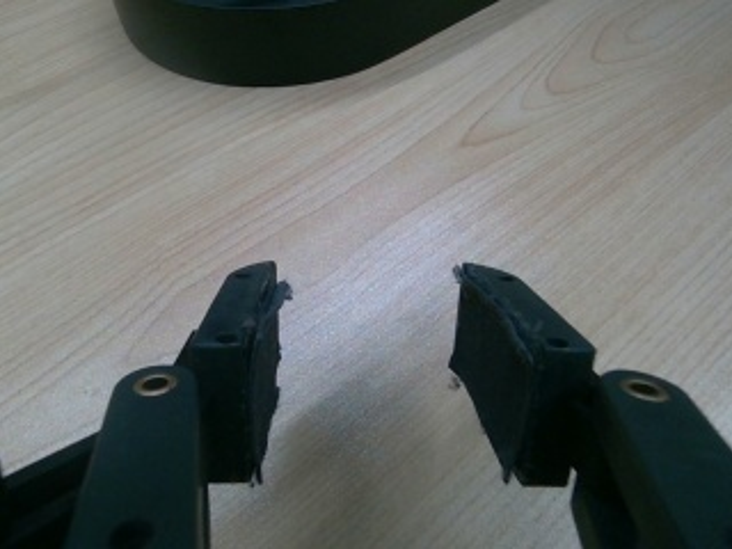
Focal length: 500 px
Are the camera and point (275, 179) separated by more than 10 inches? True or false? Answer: False
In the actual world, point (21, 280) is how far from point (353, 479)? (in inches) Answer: Roughly 4.4 inches.
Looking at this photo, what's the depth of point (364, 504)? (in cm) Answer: Depth: 11.0 centimeters.
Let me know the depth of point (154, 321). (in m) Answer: About 0.133 meters from the camera.
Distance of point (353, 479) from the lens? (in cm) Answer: 11.3 centimeters or so.
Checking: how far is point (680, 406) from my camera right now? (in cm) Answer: Maybe 6.7 centimeters.
